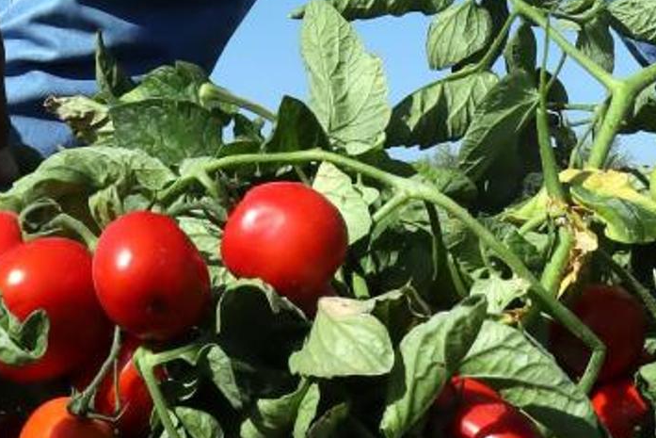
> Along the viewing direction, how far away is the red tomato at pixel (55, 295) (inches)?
36.7 inches.
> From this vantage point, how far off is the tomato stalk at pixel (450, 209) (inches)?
38.6 inches.
